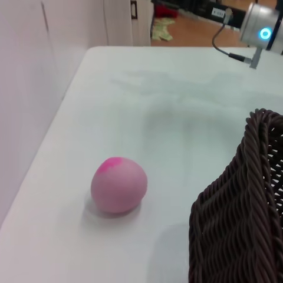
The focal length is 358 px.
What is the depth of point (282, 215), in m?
0.400
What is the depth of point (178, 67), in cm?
74.7
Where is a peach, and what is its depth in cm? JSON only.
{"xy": [117, 184], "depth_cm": 39.7}
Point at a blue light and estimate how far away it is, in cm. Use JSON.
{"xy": [265, 33], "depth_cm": 47.7}
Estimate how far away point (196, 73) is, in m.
0.723
